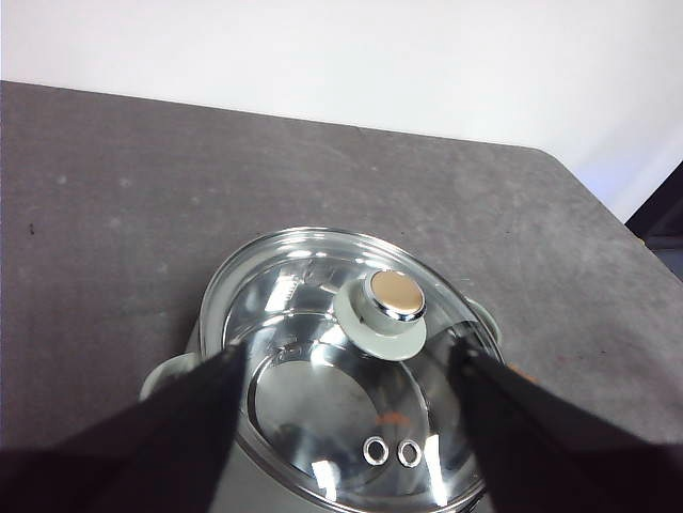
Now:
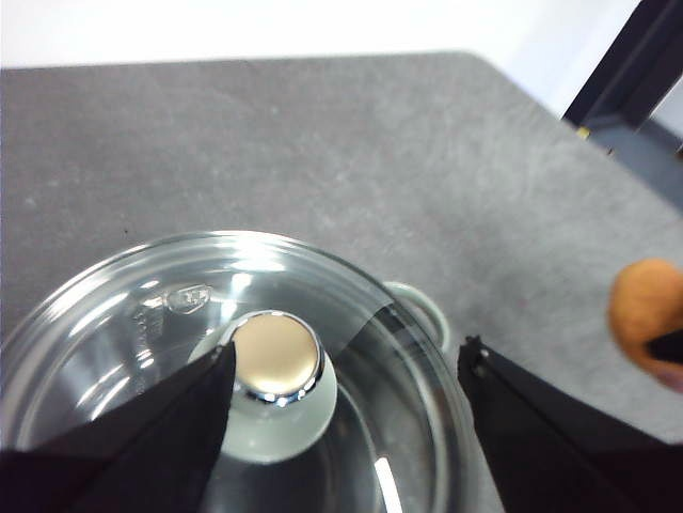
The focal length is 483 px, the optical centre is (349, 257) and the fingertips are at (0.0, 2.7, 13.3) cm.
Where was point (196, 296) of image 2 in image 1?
[328, 276]
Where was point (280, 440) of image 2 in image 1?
[385, 347]
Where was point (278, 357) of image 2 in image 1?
[396, 296]
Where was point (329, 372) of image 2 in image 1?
[422, 321]
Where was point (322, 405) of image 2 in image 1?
[412, 341]
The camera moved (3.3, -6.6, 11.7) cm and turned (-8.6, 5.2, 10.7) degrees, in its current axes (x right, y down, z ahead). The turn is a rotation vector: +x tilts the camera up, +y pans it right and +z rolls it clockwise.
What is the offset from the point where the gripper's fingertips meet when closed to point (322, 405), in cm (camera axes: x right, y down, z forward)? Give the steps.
Match in image 1: (412, 341)
Lens distortion: small
Corrected for the turn = (412, 341) rotated by (8.6, -5.2, -10.7) degrees = (375, 259)
Disparity in y = 259 - 405 = -146 px
Pixels from centre = 259 - 257 = 2 px
Depth = (focal length * move down - pixels from centre * move ahead) / disparity = (483 * (-6.6) - 2 * 11.7) / (-146) = (-3187.8 - 23.4) / (-146) = -3211.2 / (-146) = 22.0 cm
Right of the camera = (x - centre x) * depth / focal length = (322 - 349) * 22.0 / 483 = -1.2 cm
Down from the camera = (y - centre y) * depth / focal length = (405 - 257) * 22.0 / 483 = 6.7 cm
From the fingertips = (right, down, depth) - fingertips = (-1.2, 6.7, 22.0) - (0.0, 2.7, 13.3) = (-1.2, 4.0, 8.7) cm
Would the fingertips close on that exact spot? no
